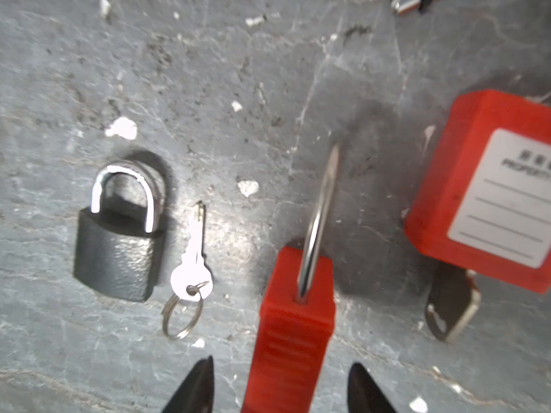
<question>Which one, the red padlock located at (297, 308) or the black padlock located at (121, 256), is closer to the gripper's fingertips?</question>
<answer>red padlock</answer>
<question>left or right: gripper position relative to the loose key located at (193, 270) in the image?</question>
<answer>right</answer>
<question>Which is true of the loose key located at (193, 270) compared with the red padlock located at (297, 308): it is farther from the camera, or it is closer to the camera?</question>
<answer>farther</answer>
